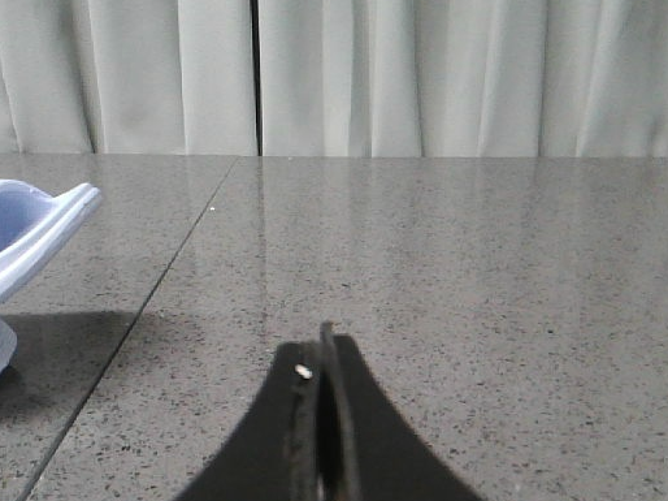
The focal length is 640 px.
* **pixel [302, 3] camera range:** 67.7 cm
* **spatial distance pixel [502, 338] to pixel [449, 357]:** 3.8 cm
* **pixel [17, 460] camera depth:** 26.2 cm
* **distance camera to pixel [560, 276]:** 43.5 cm
